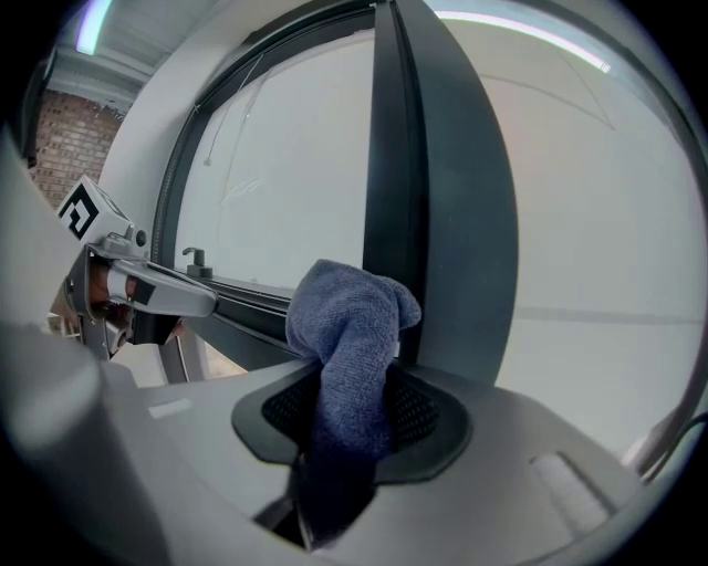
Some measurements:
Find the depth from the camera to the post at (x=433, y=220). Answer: 10.9 cm
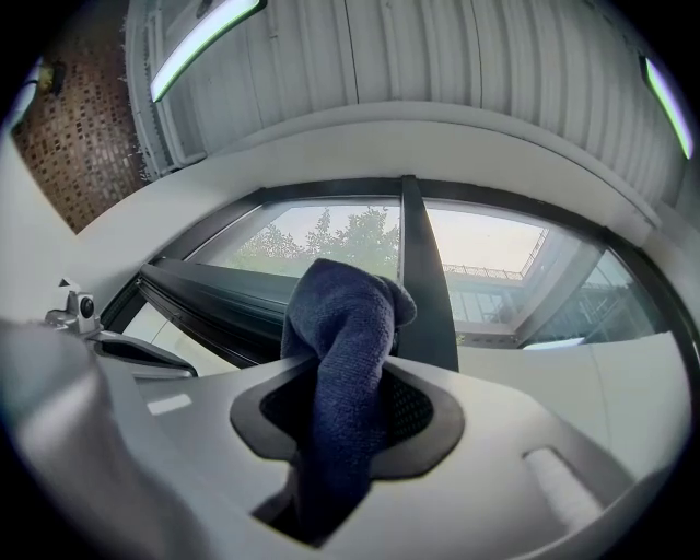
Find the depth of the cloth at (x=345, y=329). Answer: 8.4 cm
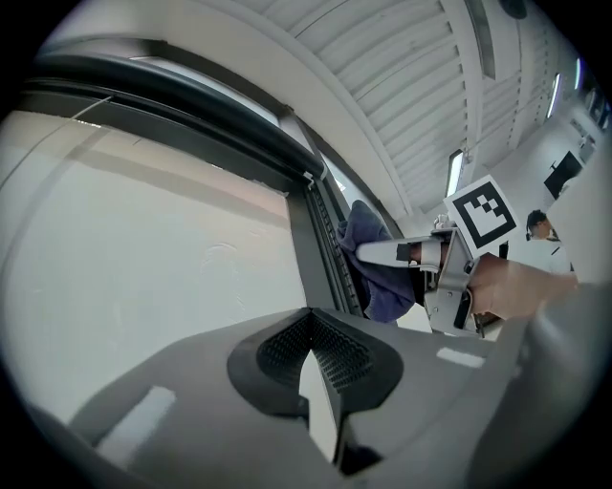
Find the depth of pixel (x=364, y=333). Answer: 6.8 cm
